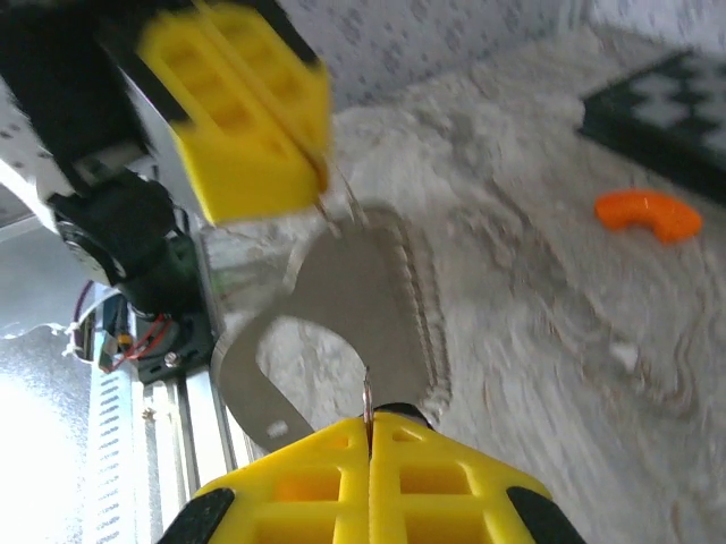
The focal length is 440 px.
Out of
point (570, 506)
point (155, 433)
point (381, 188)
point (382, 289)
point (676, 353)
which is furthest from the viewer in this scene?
point (381, 188)

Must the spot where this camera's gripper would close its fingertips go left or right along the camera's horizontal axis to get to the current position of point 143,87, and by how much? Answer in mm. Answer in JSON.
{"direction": "left", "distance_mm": 59}

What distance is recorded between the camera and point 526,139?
0.549 metres

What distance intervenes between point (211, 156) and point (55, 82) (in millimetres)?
61

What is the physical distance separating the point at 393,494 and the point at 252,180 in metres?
0.088

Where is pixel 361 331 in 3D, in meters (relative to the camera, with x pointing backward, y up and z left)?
(-0.158, -0.021, 0.001)

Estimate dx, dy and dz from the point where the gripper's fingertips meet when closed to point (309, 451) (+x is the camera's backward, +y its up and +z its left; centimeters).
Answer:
(1.7, 0.5, 1.1)

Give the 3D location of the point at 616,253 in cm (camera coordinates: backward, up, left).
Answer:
(-40.4, 1.8, -23.1)

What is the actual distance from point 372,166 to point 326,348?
27.6cm

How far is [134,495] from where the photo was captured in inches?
13.12

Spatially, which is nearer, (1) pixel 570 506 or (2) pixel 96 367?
(1) pixel 570 506

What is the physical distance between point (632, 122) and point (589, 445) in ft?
1.151

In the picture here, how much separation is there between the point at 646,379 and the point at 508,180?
261mm

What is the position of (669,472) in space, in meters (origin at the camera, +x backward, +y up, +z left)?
(-0.279, -0.127, -0.194)

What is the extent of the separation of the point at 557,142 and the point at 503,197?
12.2cm

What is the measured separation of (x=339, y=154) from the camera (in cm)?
60.3

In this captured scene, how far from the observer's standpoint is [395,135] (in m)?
0.611

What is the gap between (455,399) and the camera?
33.8 centimetres

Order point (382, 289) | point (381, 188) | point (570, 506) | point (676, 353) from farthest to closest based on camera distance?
point (381, 188) → point (676, 353) → point (570, 506) → point (382, 289)

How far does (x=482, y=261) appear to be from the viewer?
1.402 feet

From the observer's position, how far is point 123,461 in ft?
1.162

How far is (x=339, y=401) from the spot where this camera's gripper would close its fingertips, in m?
0.270

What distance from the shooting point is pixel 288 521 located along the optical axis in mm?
59

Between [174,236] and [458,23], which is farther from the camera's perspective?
[458,23]

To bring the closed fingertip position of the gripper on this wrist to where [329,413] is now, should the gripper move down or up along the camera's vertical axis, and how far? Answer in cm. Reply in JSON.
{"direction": "down", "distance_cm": 7.6}

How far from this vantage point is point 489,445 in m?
0.310

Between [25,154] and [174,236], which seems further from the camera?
[174,236]
